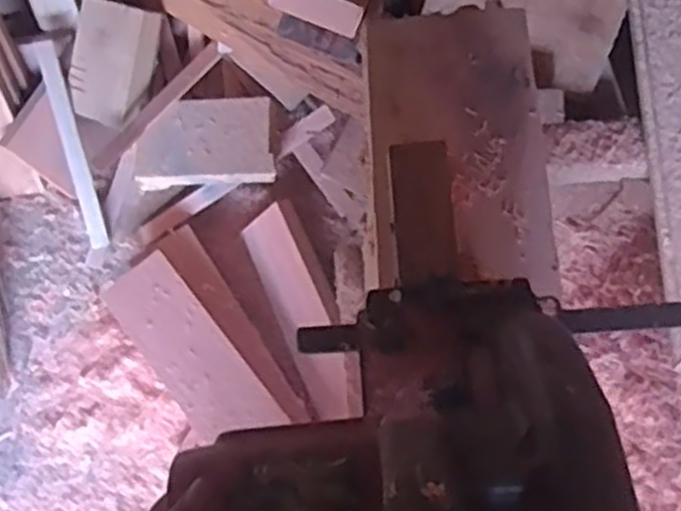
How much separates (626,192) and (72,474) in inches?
35.97

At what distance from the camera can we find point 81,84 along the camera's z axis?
1229 millimetres

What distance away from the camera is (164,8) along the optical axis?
4.057ft

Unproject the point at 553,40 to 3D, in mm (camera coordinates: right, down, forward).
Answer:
(312, -317, 1150)

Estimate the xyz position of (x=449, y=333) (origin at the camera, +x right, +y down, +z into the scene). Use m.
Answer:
(0.067, 0.046, 0.511)

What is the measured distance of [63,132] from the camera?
1.239 meters

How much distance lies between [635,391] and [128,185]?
82.0 cm

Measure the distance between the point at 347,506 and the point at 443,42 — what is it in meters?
0.415

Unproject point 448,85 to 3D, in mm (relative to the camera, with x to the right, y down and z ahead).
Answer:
(91, -145, 665)

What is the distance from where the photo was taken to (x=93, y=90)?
1.229m

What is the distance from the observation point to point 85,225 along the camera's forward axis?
130.2 centimetres

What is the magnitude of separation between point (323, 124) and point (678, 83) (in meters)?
0.606

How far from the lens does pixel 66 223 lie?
52.90 inches

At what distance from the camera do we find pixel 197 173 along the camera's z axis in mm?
1202

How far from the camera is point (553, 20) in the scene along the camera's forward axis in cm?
113.6

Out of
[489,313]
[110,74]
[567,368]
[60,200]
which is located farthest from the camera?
[60,200]

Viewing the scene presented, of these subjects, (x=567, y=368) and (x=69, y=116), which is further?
(x=69, y=116)

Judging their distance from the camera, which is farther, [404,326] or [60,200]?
[60,200]

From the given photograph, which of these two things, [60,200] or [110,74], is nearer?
[110,74]

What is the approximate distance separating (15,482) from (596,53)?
107.9 centimetres

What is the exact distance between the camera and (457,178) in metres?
0.648

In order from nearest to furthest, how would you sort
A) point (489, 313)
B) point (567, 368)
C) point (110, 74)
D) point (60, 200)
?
1. point (567, 368)
2. point (489, 313)
3. point (110, 74)
4. point (60, 200)

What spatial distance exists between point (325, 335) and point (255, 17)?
735 mm
